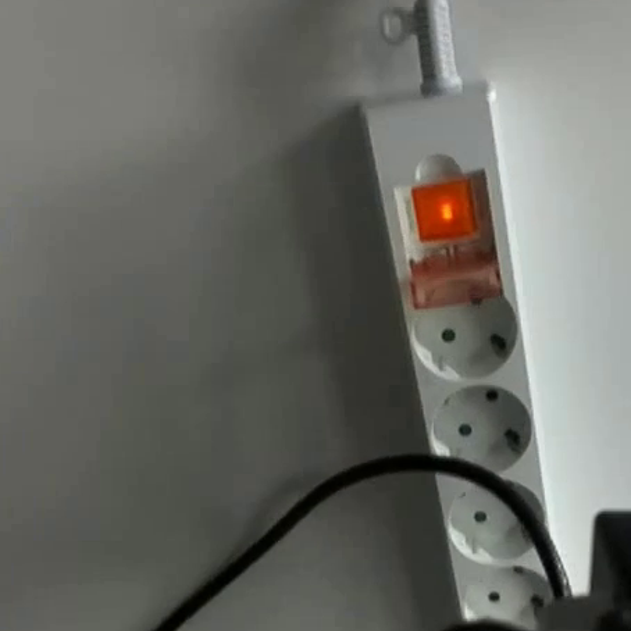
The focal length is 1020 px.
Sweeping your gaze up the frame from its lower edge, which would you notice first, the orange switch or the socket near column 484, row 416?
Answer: The socket
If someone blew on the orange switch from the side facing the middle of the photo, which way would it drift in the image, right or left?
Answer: Right
